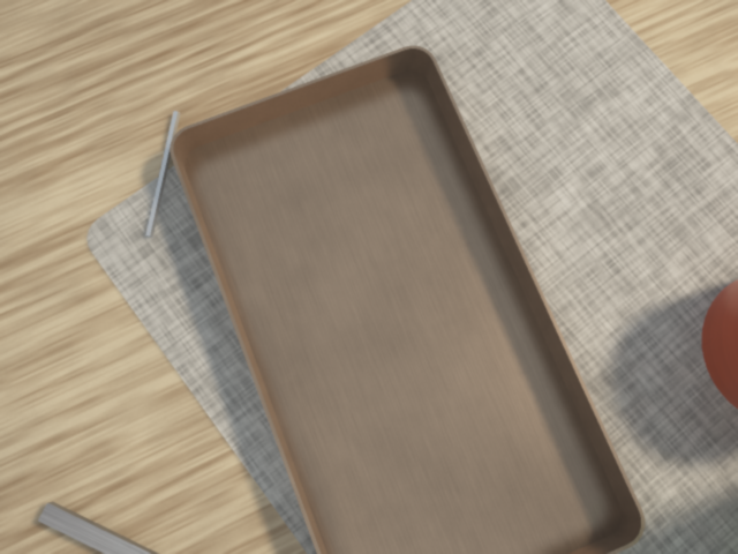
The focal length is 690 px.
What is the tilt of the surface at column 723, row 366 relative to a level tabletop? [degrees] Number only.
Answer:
90
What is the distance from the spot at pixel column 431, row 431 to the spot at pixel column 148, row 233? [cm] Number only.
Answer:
20
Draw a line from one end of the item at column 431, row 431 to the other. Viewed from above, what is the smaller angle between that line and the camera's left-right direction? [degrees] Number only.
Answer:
68
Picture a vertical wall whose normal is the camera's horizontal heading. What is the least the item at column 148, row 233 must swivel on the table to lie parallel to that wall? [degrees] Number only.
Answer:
81
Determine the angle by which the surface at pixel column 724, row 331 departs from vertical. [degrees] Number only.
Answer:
0
